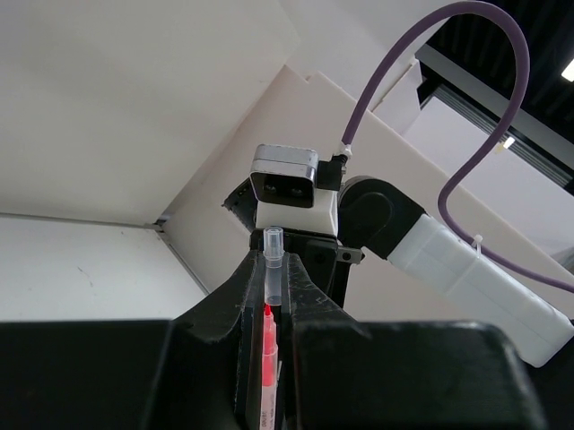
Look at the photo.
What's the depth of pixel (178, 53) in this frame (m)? 0.571
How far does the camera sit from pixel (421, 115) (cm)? 199.5
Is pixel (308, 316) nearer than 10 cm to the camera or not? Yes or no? yes
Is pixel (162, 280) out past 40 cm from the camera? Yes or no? yes
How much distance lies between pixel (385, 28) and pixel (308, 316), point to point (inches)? 44.2
